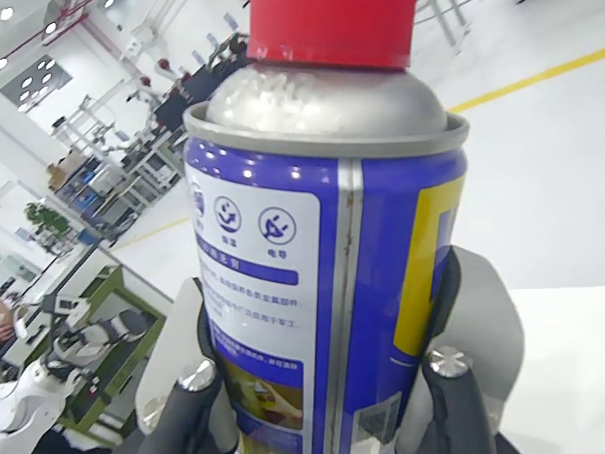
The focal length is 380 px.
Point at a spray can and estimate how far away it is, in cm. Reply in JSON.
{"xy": [326, 165], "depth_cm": 6.7}
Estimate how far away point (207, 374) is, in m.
0.088
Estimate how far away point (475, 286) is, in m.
0.092
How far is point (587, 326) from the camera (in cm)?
45.0
